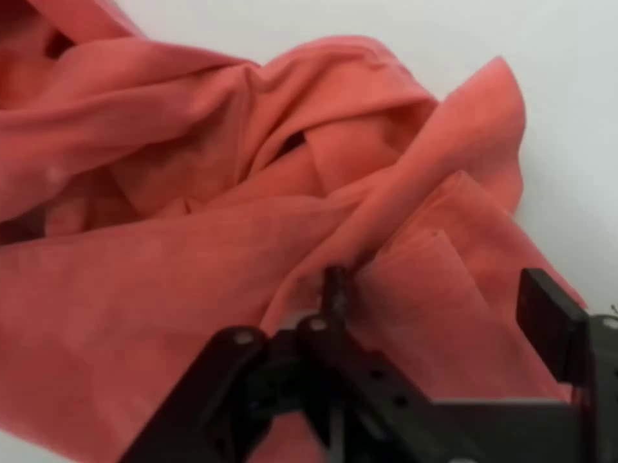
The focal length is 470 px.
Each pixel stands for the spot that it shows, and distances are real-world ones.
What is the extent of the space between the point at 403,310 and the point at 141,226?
91mm

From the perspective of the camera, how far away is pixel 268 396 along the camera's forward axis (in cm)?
11.6

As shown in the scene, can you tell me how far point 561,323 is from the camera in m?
0.129

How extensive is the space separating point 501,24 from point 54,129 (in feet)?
0.488

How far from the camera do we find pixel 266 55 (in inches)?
6.81

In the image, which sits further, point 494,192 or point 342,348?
point 494,192

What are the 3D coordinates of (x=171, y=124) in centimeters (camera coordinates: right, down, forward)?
(-4.1, -3.2, 14.5)

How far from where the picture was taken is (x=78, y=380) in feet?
0.573

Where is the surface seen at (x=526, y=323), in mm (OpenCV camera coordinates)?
(72, 31, 152)

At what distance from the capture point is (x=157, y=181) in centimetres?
16.6

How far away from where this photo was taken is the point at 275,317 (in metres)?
0.159

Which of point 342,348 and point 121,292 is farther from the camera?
point 121,292

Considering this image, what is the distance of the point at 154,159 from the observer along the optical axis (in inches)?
6.38

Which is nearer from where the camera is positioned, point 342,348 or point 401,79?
point 342,348

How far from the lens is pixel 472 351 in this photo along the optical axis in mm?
151

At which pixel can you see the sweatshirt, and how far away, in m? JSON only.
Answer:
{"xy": [219, 238], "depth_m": 0.159}

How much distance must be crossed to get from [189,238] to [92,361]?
5.9 centimetres

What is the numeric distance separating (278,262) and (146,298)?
0.156 ft
